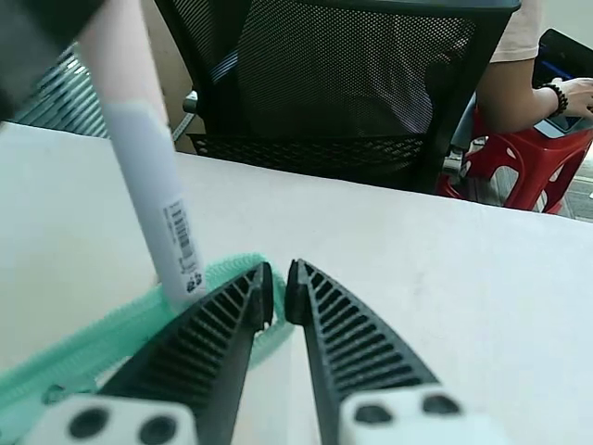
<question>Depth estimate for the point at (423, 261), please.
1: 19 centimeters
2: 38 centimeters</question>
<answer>2</answer>
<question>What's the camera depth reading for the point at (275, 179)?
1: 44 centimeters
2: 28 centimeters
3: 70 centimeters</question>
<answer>1</answer>
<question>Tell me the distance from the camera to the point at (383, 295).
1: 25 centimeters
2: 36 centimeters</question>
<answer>2</answer>
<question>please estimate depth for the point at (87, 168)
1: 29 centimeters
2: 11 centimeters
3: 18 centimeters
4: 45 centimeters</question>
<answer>4</answer>
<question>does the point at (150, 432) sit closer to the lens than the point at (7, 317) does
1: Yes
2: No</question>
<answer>1</answer>
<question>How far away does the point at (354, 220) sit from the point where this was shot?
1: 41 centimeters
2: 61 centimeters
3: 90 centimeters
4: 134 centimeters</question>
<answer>1</answer>
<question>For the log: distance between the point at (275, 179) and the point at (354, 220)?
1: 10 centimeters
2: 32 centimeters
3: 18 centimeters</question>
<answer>1</answer>
